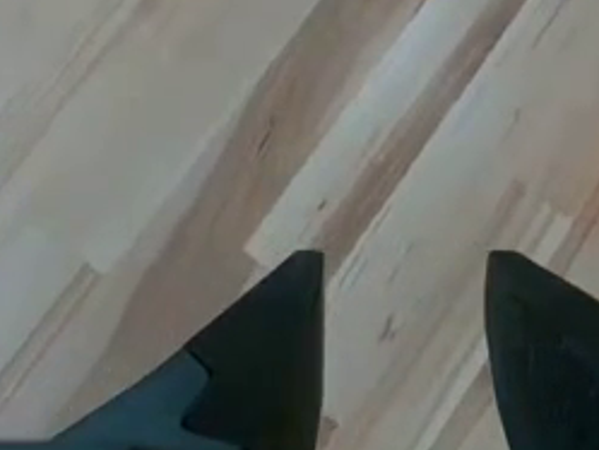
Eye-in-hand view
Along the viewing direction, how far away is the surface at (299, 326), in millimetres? The camera is 83 mm from the surface at (299, 326).
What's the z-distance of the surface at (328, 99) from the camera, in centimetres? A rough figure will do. I'd estimate 39 cm.
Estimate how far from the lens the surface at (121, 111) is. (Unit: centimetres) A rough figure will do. 38 cm, roughly.
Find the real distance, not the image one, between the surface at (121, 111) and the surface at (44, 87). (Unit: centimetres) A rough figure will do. About 4 cm apart.
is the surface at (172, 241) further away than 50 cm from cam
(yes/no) No.
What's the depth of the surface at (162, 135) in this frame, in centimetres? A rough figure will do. Depth: 38 cm.
